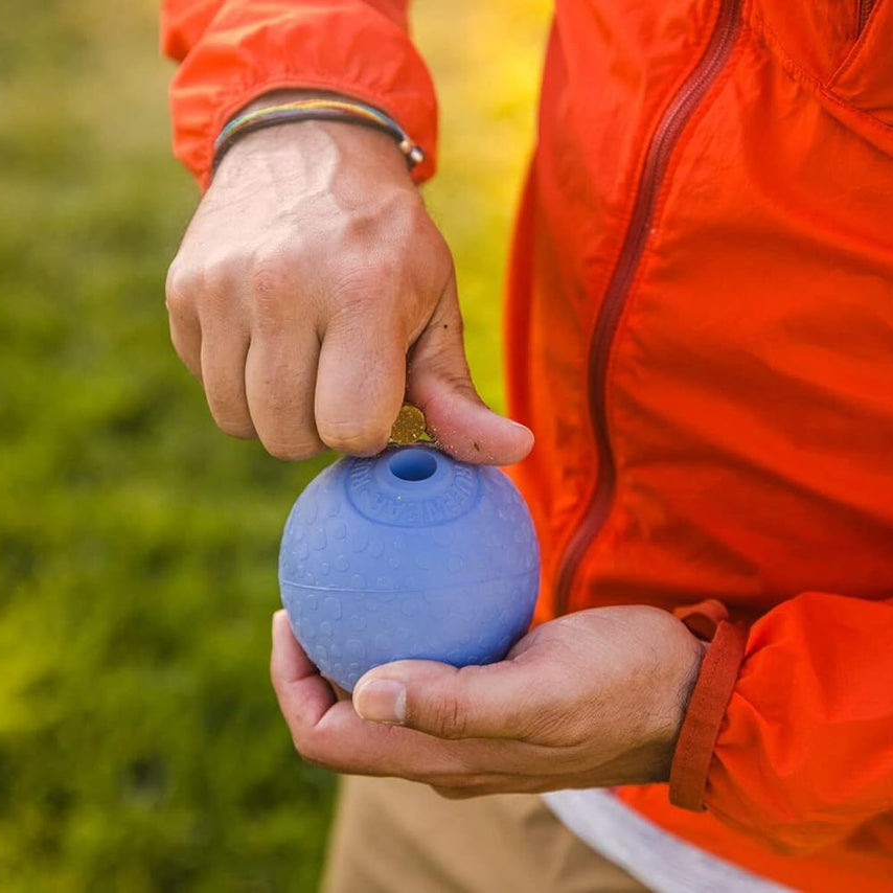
[INFO] the jacket cuff at (705, 716) z-depth (cm): 68.8
[INFO] the blue rubber dog toy z distance from camera (cm): 72.5
[INFO] the braided bracelet depth from viewpoint (cm): 74.8
[INFO] point (637, 112) camera range (cm): 71.0
[INFO] camera range to point (737, 567) (cm): 75.7
